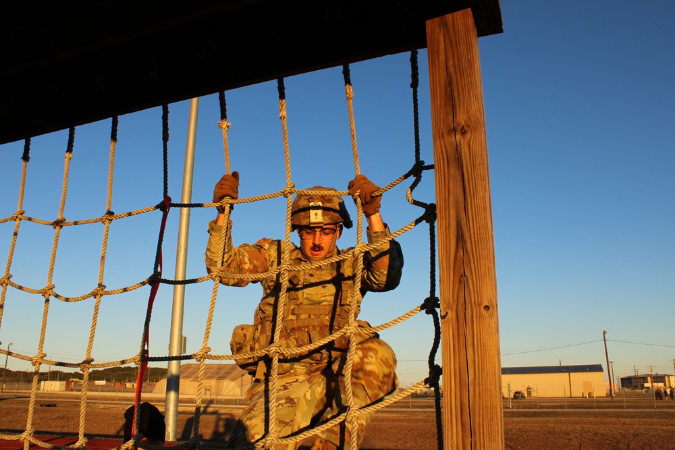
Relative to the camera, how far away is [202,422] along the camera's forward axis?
13.9 metres

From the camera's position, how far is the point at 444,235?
1885 millimetres

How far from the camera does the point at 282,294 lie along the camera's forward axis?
2658 mm

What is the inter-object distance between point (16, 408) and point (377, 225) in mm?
20265

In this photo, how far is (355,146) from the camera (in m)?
2.63

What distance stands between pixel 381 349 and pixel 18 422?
45.7 feet

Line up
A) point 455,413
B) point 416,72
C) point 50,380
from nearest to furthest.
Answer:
point 455,413 → point 416,72 → point 50,380

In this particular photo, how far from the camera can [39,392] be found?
43938 mm

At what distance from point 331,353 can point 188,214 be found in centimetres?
603

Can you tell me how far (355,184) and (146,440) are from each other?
6.78ft

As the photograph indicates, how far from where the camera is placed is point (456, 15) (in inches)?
82.7

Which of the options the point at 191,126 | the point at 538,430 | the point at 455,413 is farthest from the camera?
the point at 538,430

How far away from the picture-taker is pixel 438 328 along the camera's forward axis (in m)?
2.14

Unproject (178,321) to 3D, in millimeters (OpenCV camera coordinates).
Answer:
(-2415, 1466, 8250)

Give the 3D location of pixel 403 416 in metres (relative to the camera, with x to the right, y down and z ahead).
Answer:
(1.96, 5.65, 16.02)

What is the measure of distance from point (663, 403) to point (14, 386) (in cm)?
5133

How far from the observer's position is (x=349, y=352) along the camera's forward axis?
229cm

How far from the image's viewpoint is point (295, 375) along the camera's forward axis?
3227 millimetres

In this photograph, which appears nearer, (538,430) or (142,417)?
(142,417)

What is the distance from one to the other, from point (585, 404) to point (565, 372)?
2638cm

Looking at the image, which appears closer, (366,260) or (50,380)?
(366,260)

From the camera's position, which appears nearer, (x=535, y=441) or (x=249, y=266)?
(x=249, y=266)

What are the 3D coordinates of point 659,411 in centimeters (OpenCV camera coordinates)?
(1179, 681, 1986)
